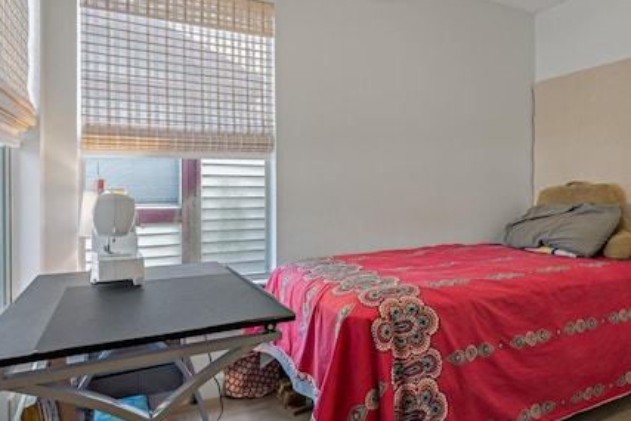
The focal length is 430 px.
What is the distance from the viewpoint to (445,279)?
6.81 feet

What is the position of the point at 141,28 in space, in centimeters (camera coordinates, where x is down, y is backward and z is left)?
(-101, -245, 95)

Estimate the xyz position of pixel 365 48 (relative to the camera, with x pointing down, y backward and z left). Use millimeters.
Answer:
(-1166, -2997, -370)

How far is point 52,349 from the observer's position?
1.08 meters

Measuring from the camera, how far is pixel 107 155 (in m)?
2.46

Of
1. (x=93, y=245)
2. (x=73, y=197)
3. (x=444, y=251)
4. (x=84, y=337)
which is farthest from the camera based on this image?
(x=444, y=251)

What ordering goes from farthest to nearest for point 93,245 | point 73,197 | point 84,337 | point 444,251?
point 444,251
point 73,197
point 93,245
point 84,337

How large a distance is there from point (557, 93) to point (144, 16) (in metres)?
3.09

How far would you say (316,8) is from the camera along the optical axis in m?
2.83

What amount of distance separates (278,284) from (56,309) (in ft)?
4.04

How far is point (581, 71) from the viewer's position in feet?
10.3

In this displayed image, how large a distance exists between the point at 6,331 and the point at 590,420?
2.57 meters

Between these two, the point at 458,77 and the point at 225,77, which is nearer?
the point at 225,77

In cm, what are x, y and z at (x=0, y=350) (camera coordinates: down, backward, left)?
(32, -108, 71)

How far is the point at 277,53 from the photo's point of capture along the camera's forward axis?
2750 mm

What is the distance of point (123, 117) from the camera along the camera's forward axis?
2442mm

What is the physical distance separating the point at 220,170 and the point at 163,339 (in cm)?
172

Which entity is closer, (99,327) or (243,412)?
(99,327)

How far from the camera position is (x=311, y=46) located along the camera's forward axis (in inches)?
111

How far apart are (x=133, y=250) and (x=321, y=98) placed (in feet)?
5.26

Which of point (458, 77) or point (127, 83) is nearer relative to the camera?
point (127, 83)

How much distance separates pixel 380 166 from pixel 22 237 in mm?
2100

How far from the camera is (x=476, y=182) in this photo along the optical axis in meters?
3.44
